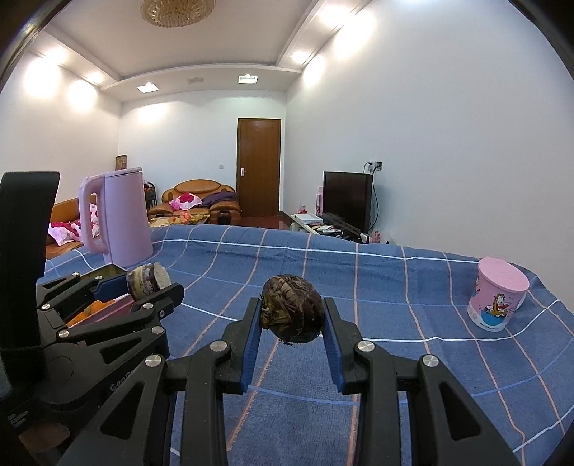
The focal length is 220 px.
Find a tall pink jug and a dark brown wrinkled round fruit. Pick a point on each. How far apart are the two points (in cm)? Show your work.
Tall pink jug: at (124, 243), depth ≈ 38.7 cm
Dark brown wrinkled round fruit: at (291, 309), depth ≈ 10.2 cm
Gap across the image ≈ 36.6 cm
Depth gap = 38.7 − 10.2 = 28.5 cm
Straight-line distance = √(gap across the image² + depth gap²) = √(36.6² + 28.5²) = 46.4 cm
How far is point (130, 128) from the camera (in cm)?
313.3
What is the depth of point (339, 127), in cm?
200.5
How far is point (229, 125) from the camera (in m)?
3.77
